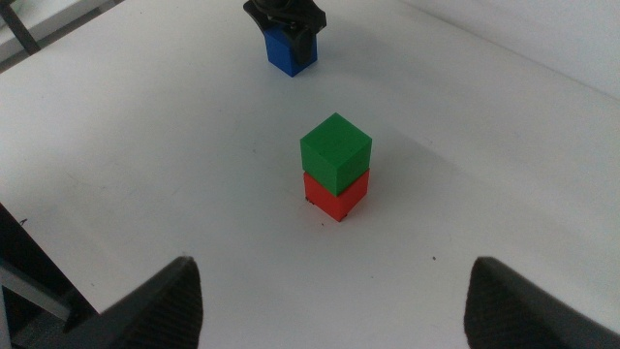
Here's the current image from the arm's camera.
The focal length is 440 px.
does the green cube fall within 37 cm of gripper tips Answer: yes
